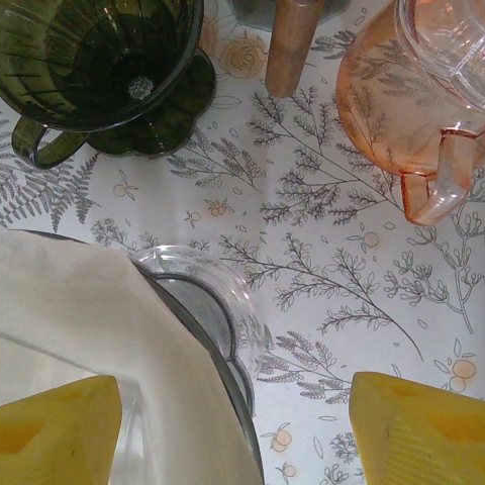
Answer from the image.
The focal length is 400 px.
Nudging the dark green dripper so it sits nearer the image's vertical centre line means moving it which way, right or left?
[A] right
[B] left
A
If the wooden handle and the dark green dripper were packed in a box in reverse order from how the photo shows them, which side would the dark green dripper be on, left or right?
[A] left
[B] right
B
